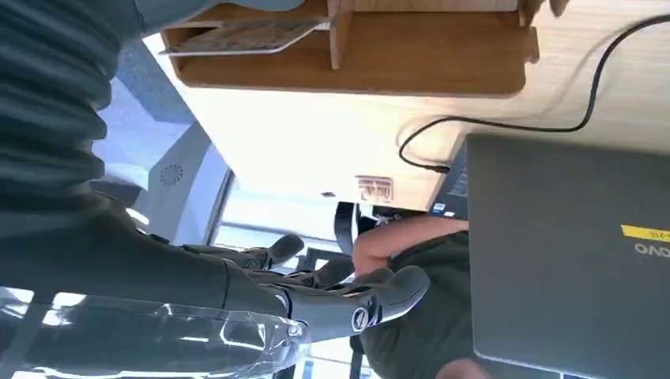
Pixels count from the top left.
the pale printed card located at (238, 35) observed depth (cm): 15.2
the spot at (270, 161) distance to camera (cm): 56.2
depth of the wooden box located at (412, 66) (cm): 17.9
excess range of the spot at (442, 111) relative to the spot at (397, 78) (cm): 20.8
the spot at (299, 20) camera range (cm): 16.7
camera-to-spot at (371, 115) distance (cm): 41.3
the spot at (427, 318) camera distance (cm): 86.3
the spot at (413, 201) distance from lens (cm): 61.2
